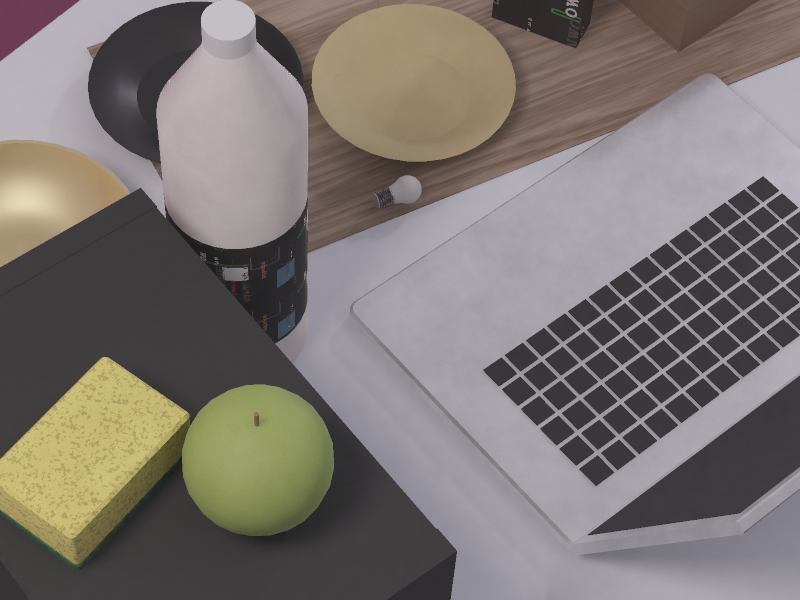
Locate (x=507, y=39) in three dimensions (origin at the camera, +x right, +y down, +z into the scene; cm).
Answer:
(8.1, -19.5, 154.7)

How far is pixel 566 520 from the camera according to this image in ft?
4.29

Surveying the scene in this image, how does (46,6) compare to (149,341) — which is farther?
(46,6)

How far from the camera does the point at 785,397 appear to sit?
52.23 inches

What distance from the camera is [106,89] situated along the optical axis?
148.7 centimetres

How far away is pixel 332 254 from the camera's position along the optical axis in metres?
1.43

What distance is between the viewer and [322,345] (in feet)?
4.56

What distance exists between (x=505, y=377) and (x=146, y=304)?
29.8 cm

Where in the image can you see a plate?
(413, 82)

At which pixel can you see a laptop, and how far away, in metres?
[623,329], 1.390 metres

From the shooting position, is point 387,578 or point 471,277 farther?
point 471,277

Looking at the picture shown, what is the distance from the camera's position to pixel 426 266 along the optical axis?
141.4 cm

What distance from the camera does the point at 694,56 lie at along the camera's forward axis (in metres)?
1.54

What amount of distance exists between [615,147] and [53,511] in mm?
586

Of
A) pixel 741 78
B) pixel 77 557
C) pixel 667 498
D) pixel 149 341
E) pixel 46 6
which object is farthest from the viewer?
pixel 46 6

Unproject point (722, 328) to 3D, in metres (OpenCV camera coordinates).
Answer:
(0.218, 0.019, 1.395)

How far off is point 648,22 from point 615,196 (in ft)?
0.57

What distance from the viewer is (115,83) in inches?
58.81

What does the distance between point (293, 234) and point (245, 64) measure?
146 millimetres
